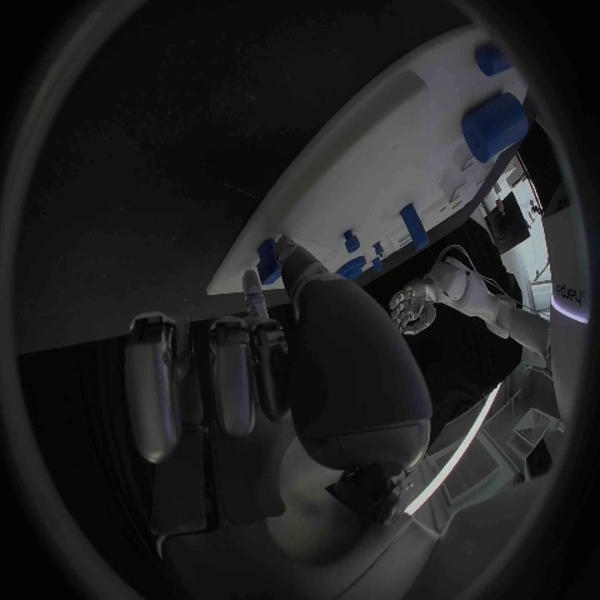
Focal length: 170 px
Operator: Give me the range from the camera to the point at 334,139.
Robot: 7.1 cm.
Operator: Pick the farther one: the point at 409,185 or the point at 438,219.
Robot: The point at 438,219.
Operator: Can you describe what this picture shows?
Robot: A dark, fisheye-style view from a robot's wrist shows its fingers at a blue piece on a pale board with other blue pieces, while another robotic hand is visible to the right.
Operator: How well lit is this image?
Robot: Dim, with very dark edges
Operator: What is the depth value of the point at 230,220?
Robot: 10.7 cm.
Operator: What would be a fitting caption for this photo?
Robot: A robot hand reaches for a small blue piece on a pale board.
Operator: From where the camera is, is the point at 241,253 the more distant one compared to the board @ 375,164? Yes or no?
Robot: Yes.
